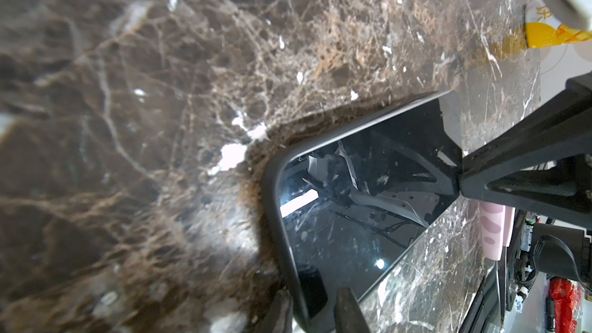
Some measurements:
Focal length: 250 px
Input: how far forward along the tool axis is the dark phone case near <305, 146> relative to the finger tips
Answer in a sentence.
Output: Measured along the approach axis, the fingertips are short of the dark phone case near <305, 146> by 2.1 cm.
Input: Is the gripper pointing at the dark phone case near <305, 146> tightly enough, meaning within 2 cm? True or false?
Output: False
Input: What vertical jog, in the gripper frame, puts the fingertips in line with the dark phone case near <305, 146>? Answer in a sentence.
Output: In the gripper's frame, the vertical correction needed to align with the dark phone case near <305, 146> is 5.2 cm up.
